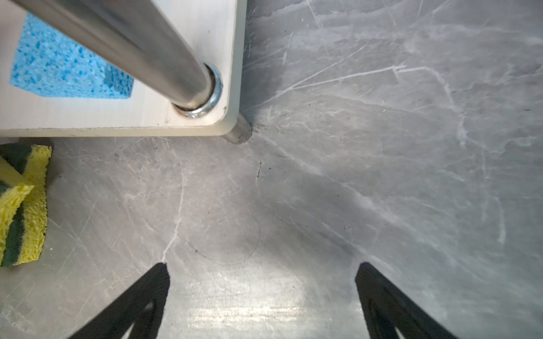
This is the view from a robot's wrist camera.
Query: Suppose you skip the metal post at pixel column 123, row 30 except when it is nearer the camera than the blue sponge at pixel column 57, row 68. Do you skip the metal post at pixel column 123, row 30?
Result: No.
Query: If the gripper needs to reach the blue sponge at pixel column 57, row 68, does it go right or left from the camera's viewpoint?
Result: Left.
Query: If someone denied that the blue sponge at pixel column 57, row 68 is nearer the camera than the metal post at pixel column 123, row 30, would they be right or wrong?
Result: Right.
